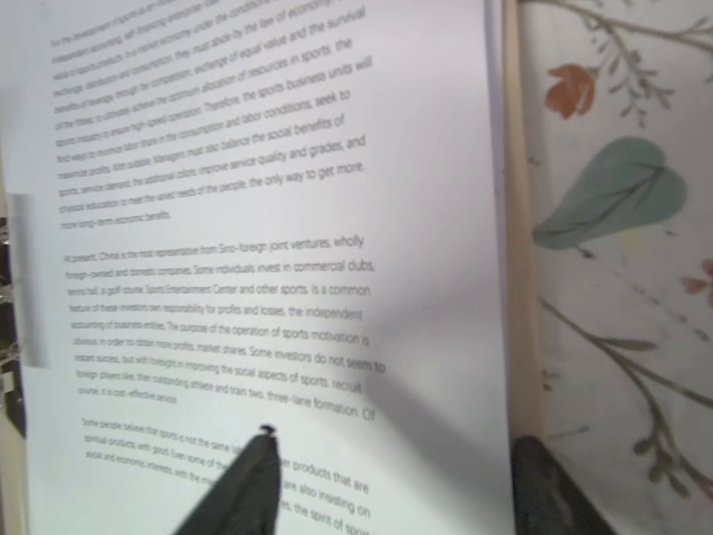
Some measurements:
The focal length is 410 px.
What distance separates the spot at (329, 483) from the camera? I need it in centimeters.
13.2 cm
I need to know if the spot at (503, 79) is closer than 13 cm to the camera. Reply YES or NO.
YES
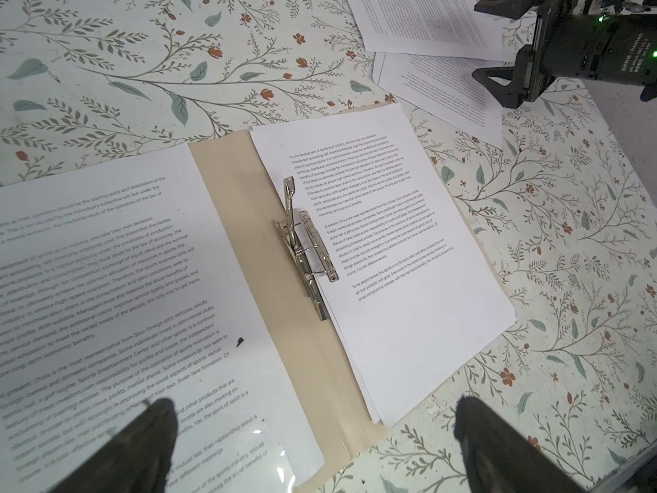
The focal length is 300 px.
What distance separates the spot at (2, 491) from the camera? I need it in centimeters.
17.8 cm
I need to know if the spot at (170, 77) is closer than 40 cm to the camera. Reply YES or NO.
YES
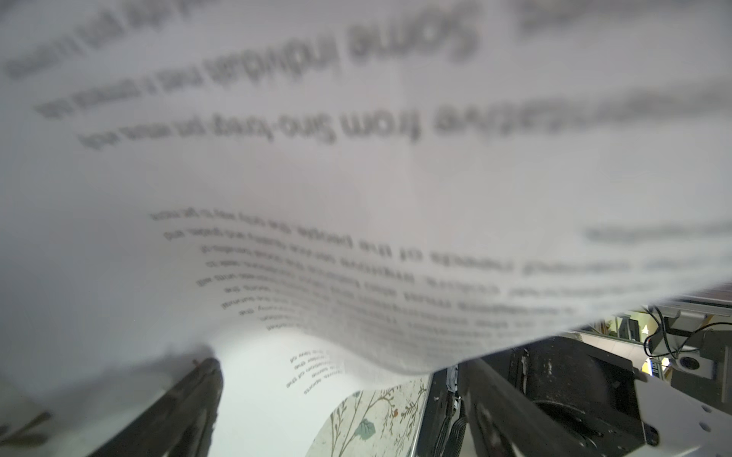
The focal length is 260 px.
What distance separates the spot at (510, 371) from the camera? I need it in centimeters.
25.9 cm
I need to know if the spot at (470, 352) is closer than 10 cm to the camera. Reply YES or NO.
YES
